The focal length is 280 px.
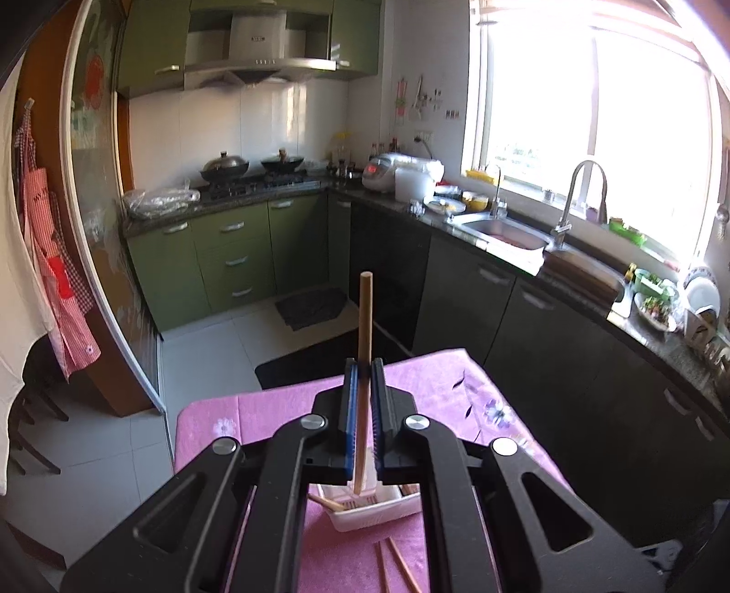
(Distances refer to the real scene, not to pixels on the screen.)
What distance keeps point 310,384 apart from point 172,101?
200.5cm

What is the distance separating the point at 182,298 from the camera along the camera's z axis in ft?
4.825

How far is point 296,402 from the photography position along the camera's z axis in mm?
456

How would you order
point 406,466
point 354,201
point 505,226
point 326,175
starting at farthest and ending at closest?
point 326,175, point 354,201, point 505,226, point 406,466

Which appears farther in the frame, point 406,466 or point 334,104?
point 334,104

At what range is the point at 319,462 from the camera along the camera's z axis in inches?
2.52

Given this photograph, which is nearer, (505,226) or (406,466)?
(406,466)

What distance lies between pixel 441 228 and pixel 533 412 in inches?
31.19

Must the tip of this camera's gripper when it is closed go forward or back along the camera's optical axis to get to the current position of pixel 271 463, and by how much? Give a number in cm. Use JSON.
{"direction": "back", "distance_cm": 7.4}

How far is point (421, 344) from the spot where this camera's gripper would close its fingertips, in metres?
1.268

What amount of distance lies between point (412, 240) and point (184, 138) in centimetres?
164.9

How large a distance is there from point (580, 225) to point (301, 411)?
132.6 cm

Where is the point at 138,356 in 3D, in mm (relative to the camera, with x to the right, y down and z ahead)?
(-1046, 271, 983)

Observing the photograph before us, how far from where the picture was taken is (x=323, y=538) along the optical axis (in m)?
0.263

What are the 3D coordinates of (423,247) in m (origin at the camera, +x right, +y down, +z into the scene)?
(0.257, -0.213, 1.141)

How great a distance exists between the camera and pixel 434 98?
136.9cm

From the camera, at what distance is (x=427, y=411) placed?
449 mm

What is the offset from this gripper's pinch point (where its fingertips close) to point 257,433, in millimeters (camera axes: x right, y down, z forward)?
(-169, 183, 265)

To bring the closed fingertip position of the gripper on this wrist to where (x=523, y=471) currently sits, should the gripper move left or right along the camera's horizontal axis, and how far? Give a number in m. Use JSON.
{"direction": "right", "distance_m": 0.040}

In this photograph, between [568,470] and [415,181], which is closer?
[568,470]

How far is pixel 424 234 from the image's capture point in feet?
3.644

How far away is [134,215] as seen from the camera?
3.670 ft

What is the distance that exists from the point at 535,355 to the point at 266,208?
1522 mm

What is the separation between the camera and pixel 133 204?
108.1 centimetres

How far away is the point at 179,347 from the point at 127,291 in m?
0.538

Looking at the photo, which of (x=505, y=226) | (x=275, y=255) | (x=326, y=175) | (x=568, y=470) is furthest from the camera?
(x=326, y=175)

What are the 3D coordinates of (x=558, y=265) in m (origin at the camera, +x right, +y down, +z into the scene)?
(0.621, -0.105, 0.725)
